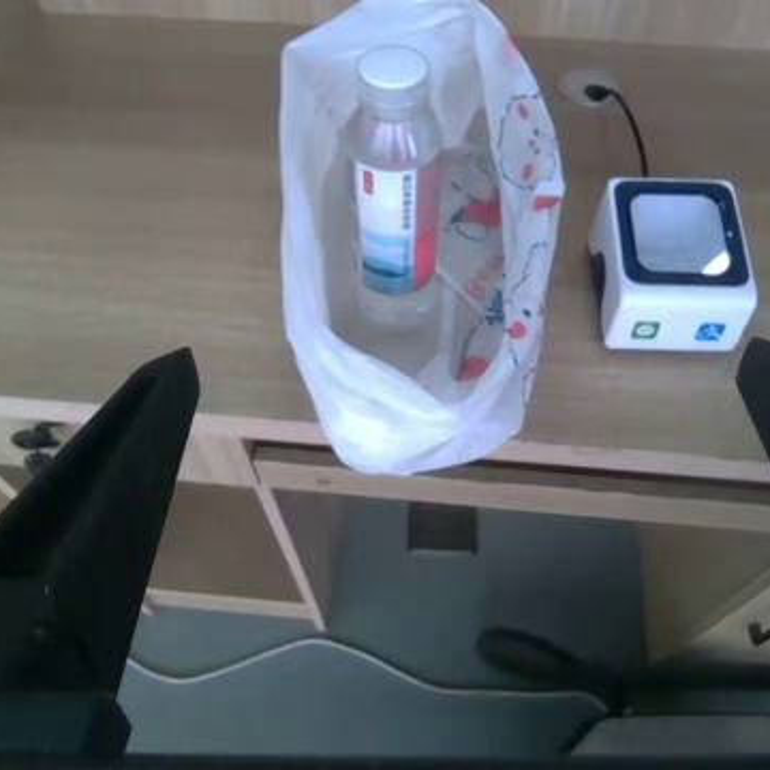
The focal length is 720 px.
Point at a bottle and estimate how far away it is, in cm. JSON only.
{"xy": [392, 135], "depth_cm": 37.4}
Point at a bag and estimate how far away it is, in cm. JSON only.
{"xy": [416, 424], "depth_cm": 40.2}
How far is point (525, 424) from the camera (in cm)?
46.7
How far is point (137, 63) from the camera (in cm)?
69.1
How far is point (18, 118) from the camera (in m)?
0.643
